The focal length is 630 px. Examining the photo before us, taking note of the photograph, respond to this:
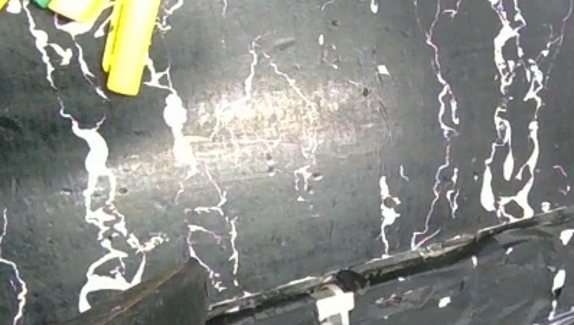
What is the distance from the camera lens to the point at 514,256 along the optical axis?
359 millimetres

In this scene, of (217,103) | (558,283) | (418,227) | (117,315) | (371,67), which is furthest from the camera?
(558,283)

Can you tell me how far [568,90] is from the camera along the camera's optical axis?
0.340 metres

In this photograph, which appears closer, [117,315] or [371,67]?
[117,315]

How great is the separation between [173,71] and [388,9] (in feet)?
0.330

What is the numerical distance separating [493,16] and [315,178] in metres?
0.124

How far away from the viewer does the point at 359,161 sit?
0.302 metres

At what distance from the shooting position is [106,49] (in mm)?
248

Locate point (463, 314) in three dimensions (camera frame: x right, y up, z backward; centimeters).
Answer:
(10.5, -9.0, -35.5)

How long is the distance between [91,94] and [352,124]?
0.112 m

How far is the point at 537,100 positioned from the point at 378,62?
104mm

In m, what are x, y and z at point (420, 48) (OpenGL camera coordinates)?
(0.065, 0.055, -0.299)

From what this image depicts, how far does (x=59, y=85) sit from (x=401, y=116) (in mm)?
150

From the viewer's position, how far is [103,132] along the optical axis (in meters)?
0.259

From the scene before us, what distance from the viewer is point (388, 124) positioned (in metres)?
0.303

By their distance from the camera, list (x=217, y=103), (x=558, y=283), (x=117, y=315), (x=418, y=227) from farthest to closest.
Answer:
(x=558, y=283) > (x=418, y=227) > (x=217, y=103) > (x=117, y=315)

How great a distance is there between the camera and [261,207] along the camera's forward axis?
0.950 ft

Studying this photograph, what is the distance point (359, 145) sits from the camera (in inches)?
11.82

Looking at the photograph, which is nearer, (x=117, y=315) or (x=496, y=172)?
(x=117, y=315)

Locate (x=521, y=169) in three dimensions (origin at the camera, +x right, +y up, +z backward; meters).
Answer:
(0.134, -0.004, -0.341)

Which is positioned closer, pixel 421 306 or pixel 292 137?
pixel 292 137

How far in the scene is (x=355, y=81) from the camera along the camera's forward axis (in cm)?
29.2

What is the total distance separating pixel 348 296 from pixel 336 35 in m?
0.133
